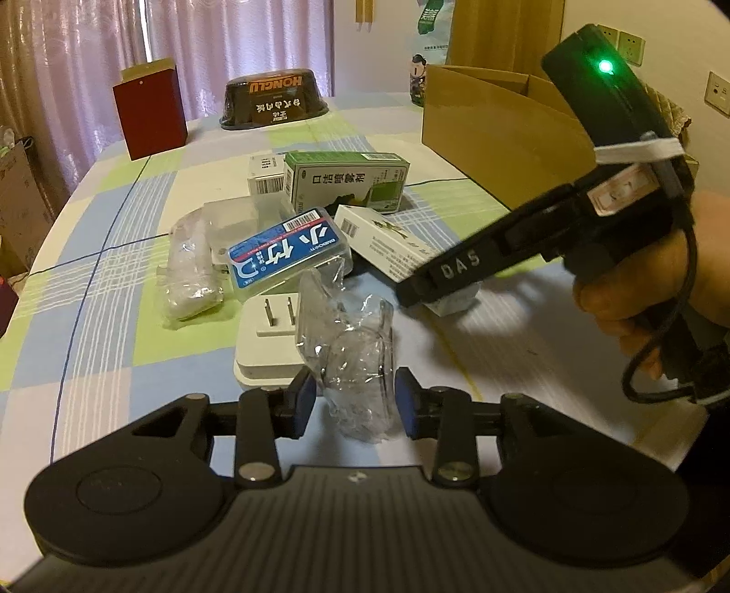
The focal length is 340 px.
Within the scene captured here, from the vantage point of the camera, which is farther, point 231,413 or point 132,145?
point 132,145

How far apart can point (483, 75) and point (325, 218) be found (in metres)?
0.39

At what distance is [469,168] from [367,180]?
0.17 metres

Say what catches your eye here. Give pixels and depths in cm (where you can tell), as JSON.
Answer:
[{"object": "large open cardboard box", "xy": [492, 123], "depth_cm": 32.1}, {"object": "crumpled clear plastic wrapper", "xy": [361, 364]}, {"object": "red box", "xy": [151, 109], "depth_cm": 42.7}, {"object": "white plug adapter", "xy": [268, 338], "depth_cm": 18.8}, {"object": "black bowl", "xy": [273, 95], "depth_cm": 52.1}]

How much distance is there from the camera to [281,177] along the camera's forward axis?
30.8cm

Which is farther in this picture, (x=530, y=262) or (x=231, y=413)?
(x=530, y=262)

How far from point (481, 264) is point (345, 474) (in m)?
0.10

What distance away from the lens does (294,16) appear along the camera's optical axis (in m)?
1.09

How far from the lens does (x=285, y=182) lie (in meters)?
0.28

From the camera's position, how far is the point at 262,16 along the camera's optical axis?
41.59 inches

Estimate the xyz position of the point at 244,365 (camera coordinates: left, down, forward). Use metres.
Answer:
(0.062, 0.041, 0.178)

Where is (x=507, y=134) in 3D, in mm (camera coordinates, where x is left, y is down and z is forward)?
(-157, -165, 306)

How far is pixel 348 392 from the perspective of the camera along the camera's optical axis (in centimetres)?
13.6

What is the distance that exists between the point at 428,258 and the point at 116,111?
5.231ft

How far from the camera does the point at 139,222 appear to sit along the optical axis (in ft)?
1.09

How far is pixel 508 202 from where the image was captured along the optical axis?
13.58 inches

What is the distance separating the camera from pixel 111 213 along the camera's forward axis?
13.81 inches

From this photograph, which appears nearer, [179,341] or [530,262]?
[179,341]
